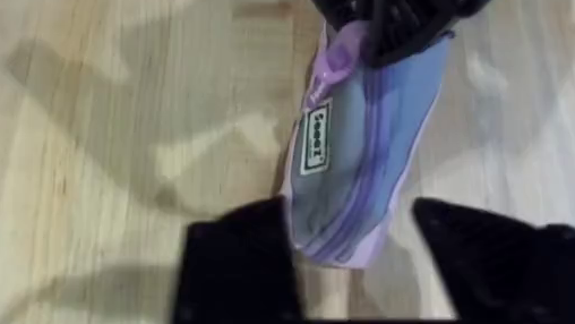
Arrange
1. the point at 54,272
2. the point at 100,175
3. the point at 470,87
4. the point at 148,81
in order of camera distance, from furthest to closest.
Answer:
the point at 470,87 > the point at 148,81 > the point at 100,175 > the point at 54,272

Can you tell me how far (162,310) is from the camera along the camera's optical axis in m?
0.239

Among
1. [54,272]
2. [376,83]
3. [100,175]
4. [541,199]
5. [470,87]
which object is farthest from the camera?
[470,87]

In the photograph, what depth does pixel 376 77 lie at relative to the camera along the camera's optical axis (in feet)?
0.620

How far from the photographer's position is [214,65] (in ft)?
0.972

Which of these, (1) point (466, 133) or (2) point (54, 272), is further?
(1) point (466, 133)

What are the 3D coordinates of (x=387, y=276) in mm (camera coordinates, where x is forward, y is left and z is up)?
(270, -64, -74)

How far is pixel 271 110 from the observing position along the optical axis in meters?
0.293

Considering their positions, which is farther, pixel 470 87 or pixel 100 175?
pixel 470 87

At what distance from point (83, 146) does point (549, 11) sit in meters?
0.384

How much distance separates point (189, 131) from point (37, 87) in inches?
4.19

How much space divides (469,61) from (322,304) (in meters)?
0.219

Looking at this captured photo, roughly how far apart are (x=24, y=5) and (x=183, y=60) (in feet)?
0.398

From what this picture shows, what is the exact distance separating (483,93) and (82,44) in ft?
0.979

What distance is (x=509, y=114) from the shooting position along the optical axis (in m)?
0.325

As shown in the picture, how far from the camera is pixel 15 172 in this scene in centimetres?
24.9

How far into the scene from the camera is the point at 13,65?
27.0cm

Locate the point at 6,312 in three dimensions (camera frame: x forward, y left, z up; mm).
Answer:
(224, 162, -86)

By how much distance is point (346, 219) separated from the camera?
0.213m

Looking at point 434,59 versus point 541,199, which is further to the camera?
point 541,199

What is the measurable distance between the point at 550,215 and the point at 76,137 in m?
0.331

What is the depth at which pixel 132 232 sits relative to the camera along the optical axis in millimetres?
250

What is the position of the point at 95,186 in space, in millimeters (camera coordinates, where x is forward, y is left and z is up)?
(255, 123, -15)
